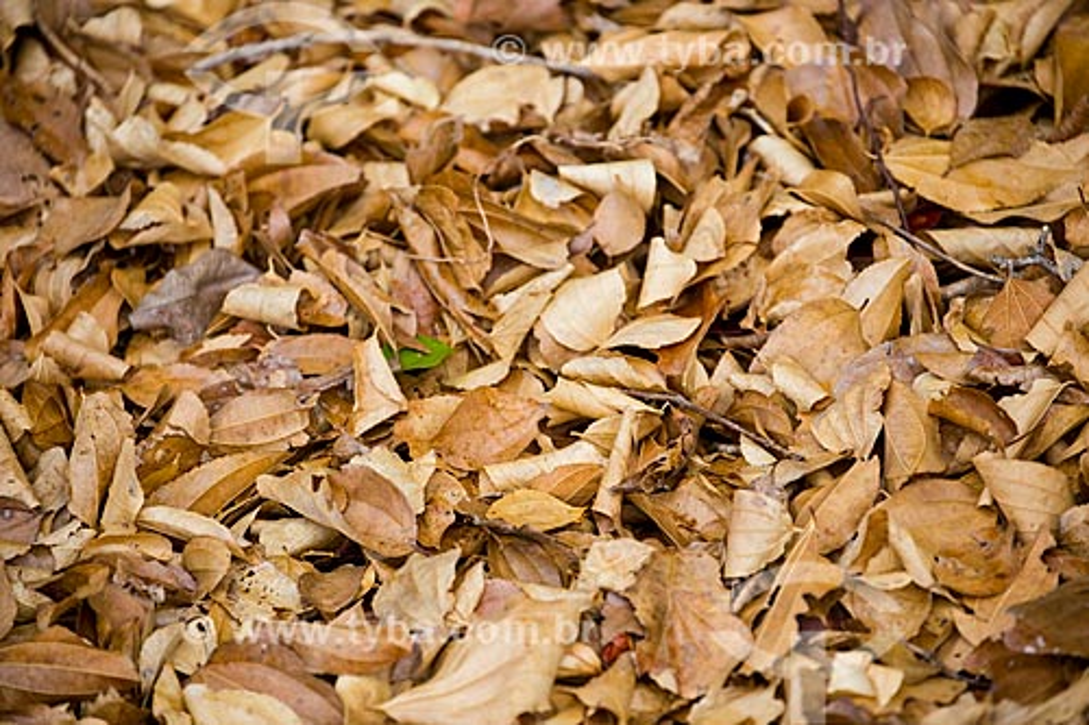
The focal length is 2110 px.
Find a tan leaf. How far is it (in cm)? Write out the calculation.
Location: (687, 623)
Endpoints: (669, 551), (704, 691)
Size in pixels = √((704 − 669)² + (691 − 551)²) = 144 px
Real size ≈ 7.3 cm
Distance from the camera = focal length × real size ÷ size in pixels = 2110 × 7.3 ÷ 144 = 107.0 cm
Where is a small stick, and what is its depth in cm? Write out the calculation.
Location: (388, 42)
Endpoints: (197, 64), (593, 72)
Size in pixels = √((593 − 197)² + (72 − 64)²) = 396 px
Real size ≈ 26.0 cm
Distance from the camera = focal length × real size ÷ size in pixels = 2110 × 26.0 ÷ 396 = 138.5 cm
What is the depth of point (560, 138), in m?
1.305
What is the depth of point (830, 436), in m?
1.135
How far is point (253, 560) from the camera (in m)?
1.140
